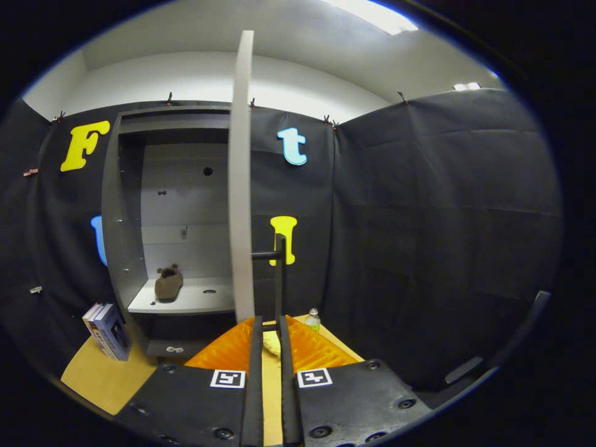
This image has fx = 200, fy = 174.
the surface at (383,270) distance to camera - 99.7 centimeters
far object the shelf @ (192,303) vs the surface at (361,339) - The surface at (361,339)
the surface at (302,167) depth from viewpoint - 117.2 centimeters
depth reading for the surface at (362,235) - 112.9 centimeters
